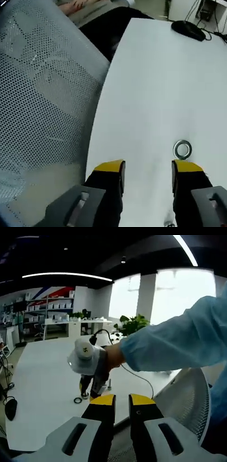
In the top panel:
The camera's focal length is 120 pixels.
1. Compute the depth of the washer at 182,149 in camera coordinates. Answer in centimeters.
The depth is 17.6 centimeters.
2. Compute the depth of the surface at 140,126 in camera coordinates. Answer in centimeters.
The depth is 20.4 centimeters.
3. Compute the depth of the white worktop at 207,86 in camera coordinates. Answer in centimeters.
The depth is 19.5 centimeters.
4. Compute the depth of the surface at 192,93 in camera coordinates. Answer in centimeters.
The depth is 20.0 centimeters.
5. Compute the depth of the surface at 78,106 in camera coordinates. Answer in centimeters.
The depth is 23.3 centimeters.
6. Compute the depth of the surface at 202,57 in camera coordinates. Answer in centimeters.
The depth is 21.7 centimeters.
